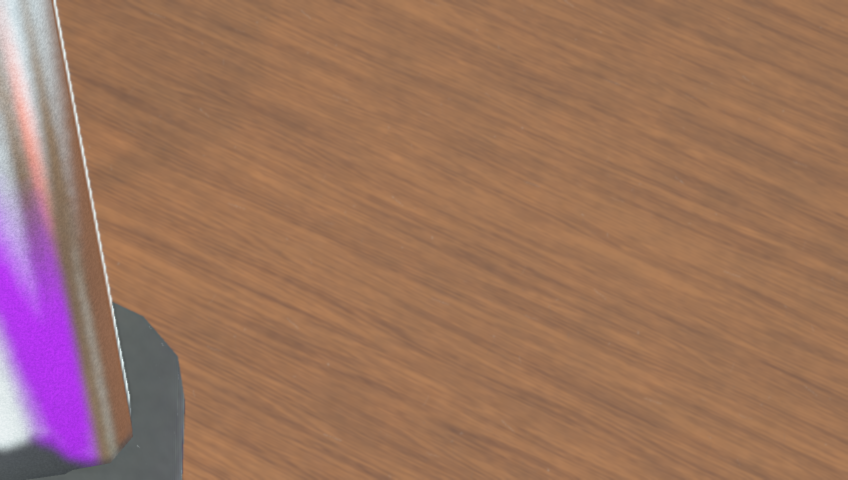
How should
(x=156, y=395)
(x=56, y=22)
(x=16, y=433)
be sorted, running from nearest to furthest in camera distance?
(x=56, y=22)
(x=16, y=433)
(x=156, y=395)

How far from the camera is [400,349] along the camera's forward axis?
2.336 metres

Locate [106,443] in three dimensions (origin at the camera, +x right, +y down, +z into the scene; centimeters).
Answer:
(-9.0, 5.7, 65.7)

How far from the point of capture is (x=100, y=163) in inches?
97.19

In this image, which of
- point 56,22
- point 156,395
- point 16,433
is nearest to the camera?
point 56,22

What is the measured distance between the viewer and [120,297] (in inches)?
91.19

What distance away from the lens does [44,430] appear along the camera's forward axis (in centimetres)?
63.6

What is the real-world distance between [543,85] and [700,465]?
61.1 centimetres

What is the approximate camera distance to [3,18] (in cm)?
55.7

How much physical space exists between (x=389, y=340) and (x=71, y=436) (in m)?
1.701

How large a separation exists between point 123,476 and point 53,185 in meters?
0.106

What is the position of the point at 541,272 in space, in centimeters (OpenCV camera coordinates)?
(12.5, 3.4, 246.9)

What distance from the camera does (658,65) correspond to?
9.211 ft

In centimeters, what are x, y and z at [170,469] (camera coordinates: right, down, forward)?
(-7.5, 6.8, 68.9)

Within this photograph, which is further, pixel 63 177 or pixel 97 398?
pixel 97 398

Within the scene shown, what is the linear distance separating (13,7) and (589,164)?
209.2cm

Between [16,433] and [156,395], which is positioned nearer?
[16,433]

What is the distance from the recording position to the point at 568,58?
2.783 meters

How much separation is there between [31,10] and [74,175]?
0.056m

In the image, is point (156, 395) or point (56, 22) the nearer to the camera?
point (56, 22)

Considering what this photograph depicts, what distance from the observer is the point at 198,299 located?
2336 millimetres

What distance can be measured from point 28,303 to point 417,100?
2.063 metres

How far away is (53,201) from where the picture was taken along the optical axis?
0.598m
